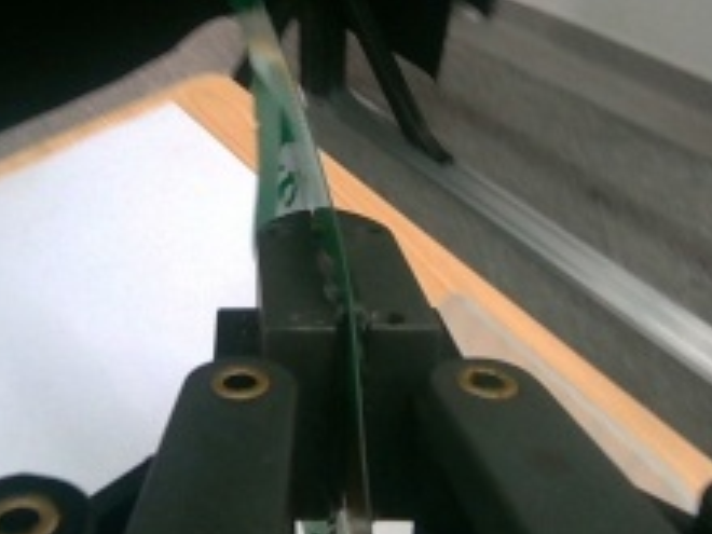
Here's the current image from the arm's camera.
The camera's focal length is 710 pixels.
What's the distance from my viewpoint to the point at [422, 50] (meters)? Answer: 1.41
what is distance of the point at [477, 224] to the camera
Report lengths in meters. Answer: 1.39
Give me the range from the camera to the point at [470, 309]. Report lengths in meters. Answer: 0.30
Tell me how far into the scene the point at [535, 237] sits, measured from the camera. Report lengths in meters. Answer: 1.37
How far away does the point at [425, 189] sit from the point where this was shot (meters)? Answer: 1.45
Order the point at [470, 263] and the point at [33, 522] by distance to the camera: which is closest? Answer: point at [33, 522]
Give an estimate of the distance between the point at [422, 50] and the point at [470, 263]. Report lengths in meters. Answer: 0.44
